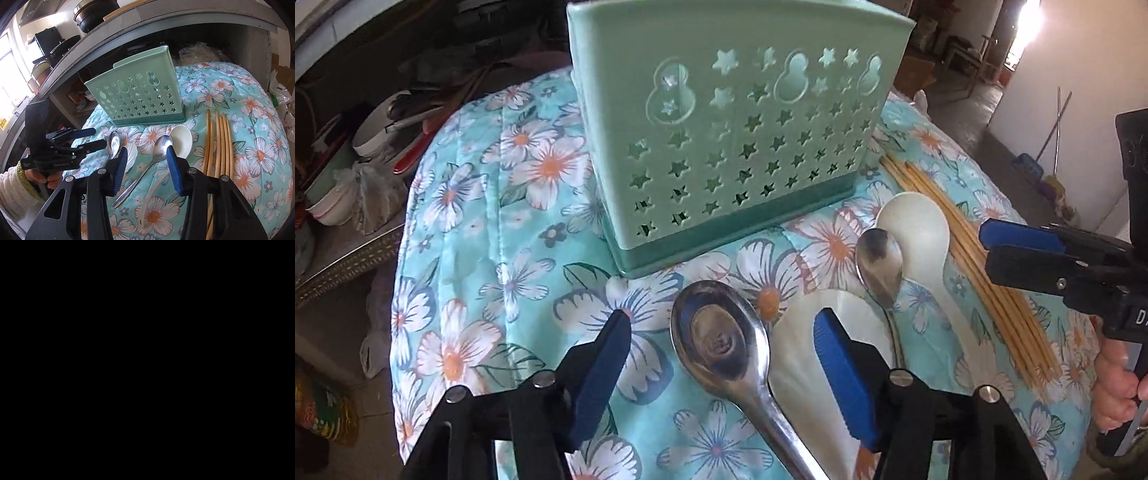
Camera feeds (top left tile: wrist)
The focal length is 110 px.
> Identify whichever of point (57, 120) and the small steel spoon seen at (162, 145) lies farther from the camera.
(a) the small steel spoon seen at (162, 145) (b) point (57, 120)
b
> Point (212, 79) or point (192, 55), farther from camera?
(a) point (212, 79) (b) point (192, 55)
b
> Please give distance of point (232, 147) from the small steel spoon seen at (162, 145).
(a) 12.4 cm (b) 6.0 cm (c) 2.9 cm (d) 25.9 cm
a
> Which is nearest the camera out of point (77, 135) and point (232, 147)?
(a) point (77, 135) (b) point (232, 147)
b
> Which is the more faraway one, point (195, 118) or point (160, 79)?
(a) point (195, 118) (b) point (160, 79)
a
